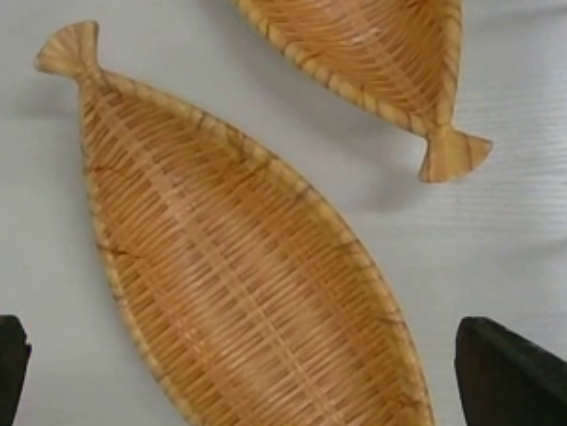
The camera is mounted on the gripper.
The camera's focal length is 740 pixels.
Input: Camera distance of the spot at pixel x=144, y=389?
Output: about 349 mm
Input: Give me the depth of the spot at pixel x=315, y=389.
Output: about 337 mm
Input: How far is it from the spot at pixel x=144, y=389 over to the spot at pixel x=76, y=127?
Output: about 131 mm
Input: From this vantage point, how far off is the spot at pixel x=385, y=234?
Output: about 349 mm
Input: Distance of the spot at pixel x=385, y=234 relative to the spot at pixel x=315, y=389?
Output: about 79 mm
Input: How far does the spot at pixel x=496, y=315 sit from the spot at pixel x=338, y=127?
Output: about 116 mm
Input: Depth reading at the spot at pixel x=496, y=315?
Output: about 343 mm
